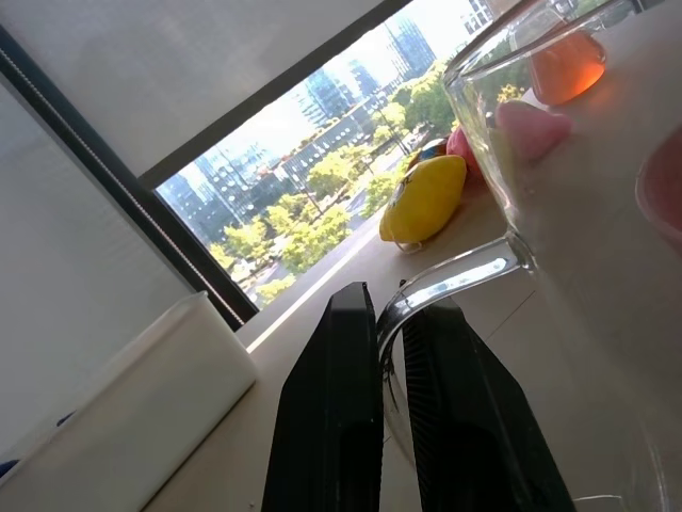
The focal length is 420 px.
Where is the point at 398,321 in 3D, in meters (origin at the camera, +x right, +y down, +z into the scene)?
(0.011, 0.012, 0.082)

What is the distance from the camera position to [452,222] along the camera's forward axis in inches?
15.83

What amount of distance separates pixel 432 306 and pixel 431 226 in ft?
1.102

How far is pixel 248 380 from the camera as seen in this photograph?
382 mm

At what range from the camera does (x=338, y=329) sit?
7.5cm

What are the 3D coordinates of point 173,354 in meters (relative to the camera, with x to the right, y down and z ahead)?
(-0.133, 0.077, 0.332)

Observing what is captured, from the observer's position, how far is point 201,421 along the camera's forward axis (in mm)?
347

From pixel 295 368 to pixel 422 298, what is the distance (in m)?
0.028

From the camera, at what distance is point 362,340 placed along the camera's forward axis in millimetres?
73

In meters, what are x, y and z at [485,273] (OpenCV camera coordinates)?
(0.028, 0.003, 0.083)

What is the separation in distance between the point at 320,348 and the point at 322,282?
1.600 ft

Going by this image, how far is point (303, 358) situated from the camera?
0.242 feet

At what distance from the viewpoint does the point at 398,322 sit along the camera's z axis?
8.2 centimetres

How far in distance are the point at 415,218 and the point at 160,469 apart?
0.305 metres

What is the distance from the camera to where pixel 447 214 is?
41.0 cm

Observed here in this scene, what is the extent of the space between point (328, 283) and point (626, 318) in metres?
0.385

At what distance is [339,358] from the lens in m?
0.069

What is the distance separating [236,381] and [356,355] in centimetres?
33.0
